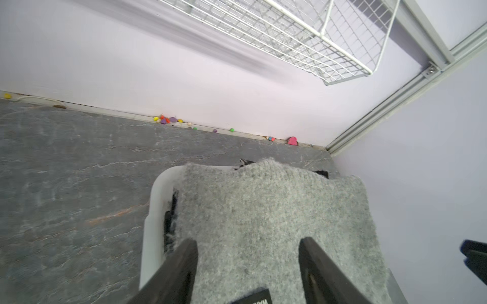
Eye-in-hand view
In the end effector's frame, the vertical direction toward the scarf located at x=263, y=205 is down.
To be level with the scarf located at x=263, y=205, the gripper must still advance 97 mm.
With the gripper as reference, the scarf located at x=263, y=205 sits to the right.
